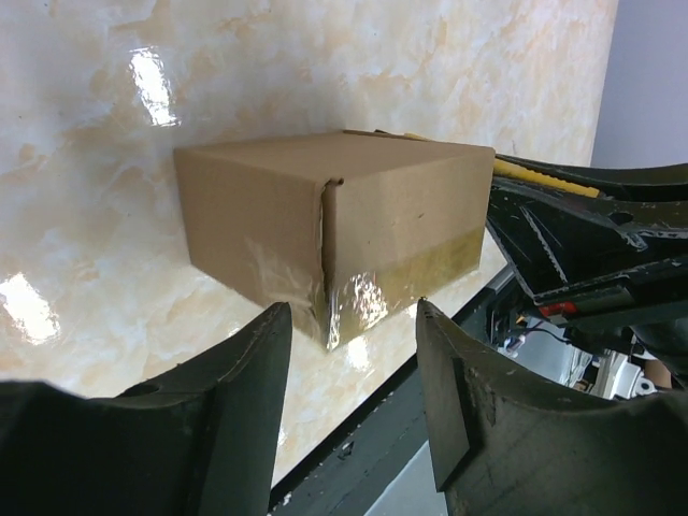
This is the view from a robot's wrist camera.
Measure the gap from the fingertips to the box at (321, 226). Give it in cm.
=> 3.5
